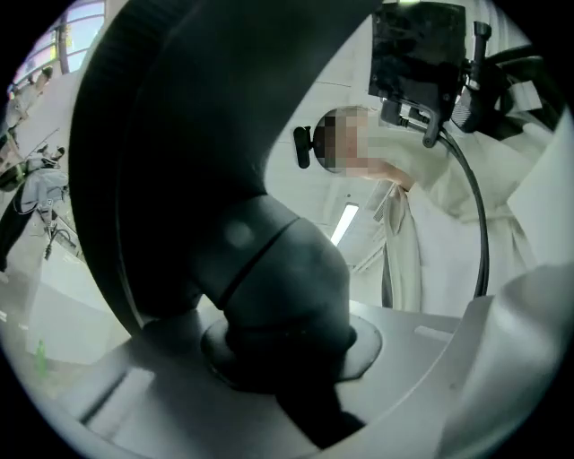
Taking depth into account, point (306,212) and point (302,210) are 7.2 centimetres apart.
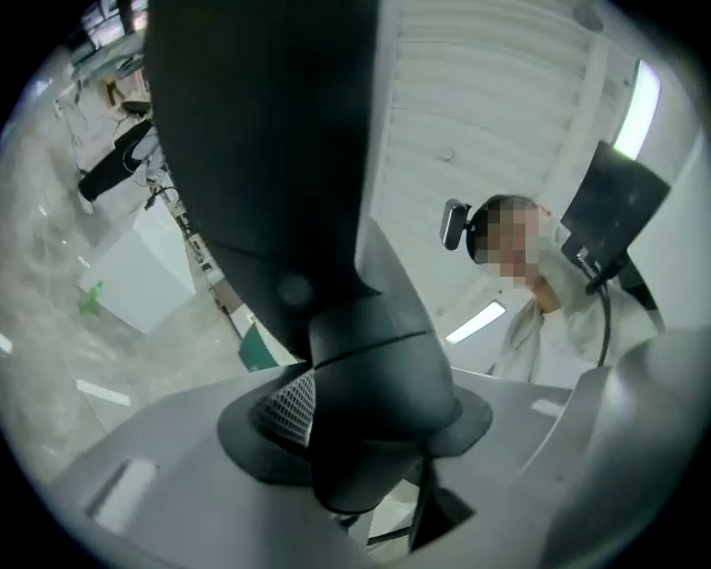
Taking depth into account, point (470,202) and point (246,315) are 493.9 centimetres apart.
